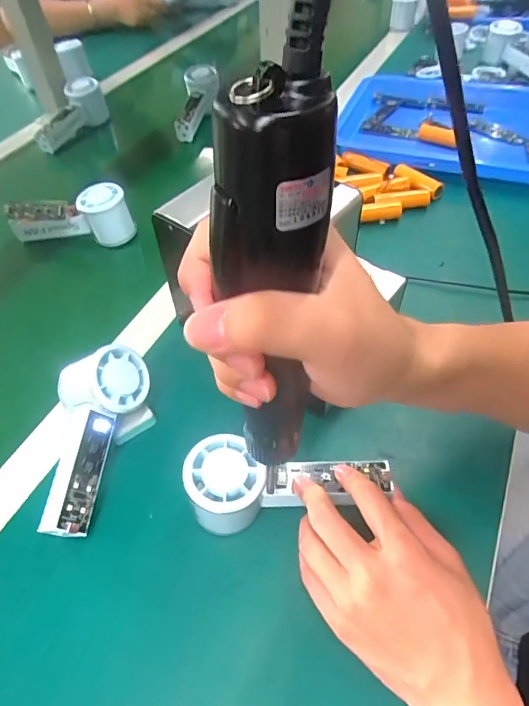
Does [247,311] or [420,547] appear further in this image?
[420,547]

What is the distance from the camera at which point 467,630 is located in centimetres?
25.7

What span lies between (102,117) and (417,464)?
777mm

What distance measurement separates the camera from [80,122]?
2.606 feet

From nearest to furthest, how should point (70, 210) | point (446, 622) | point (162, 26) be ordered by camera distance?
1. point (446, 622)
2. point (70, 210)
3. point (162, 26)

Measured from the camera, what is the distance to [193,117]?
73.4cm

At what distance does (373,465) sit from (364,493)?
1.90 inches

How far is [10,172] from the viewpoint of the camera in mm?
759

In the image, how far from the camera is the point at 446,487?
37.3 centimetres

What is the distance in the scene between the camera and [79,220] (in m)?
0.573

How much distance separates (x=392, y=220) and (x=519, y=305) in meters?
0.186

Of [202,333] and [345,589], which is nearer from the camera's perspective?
[202,333]

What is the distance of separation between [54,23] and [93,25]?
0.099 metres

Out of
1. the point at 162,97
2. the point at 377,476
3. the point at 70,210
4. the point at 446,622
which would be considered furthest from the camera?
the point at 162,97

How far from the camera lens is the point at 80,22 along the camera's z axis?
1.112 metres

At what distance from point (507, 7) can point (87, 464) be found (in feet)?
4.017

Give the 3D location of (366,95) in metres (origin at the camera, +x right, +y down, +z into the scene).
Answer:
(0.181, -0.454, 0.810)

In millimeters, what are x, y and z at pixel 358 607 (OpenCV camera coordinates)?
(54, 147, 265)

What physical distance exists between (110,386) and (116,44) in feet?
3.833

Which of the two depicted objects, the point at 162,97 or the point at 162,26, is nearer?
the point at 162,26

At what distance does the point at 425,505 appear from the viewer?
37.3 centimetres

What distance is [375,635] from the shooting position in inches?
10.43

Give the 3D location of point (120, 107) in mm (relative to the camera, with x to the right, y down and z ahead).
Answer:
(-464, -792, 1479)
